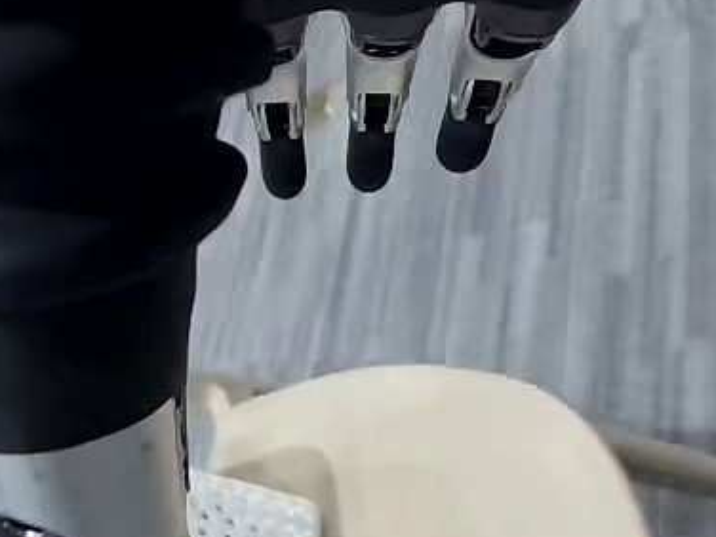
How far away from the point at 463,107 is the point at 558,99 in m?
0.847

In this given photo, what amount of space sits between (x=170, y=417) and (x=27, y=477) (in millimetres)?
17

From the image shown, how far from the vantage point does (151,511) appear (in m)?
0.068

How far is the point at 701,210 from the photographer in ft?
2.306

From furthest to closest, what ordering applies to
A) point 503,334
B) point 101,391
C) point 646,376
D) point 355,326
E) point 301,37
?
point 355,326 > point 503,334 > point 646,376 > point 301,37 > point 101,391

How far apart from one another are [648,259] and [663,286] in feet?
0.134

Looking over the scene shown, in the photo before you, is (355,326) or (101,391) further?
(355,326)

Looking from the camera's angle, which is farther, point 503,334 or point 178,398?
point 503,334

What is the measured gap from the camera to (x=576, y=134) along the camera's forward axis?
0.878 m

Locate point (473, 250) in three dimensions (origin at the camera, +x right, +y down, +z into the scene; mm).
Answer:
(181, -28, 939)

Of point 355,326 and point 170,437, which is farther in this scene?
point 355,326

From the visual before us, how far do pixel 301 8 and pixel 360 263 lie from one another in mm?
1078

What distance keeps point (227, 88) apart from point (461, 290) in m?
0.885

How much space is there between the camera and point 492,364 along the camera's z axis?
0.827 metres

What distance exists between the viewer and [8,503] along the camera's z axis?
60mm

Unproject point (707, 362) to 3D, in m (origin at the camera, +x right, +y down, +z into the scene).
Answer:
(0.365, 0.101, 0.631)

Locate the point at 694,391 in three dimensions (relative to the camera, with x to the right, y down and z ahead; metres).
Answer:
(0.352, 0.131, 0.629)

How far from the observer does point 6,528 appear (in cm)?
6.2

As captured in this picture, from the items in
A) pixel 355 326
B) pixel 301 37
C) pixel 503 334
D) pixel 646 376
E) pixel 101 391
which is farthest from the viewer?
pixel 355 326

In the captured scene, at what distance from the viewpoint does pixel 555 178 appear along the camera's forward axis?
0.873 metres

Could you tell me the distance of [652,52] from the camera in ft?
2.744

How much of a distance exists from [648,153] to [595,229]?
111 millimetres

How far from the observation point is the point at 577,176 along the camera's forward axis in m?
0.845
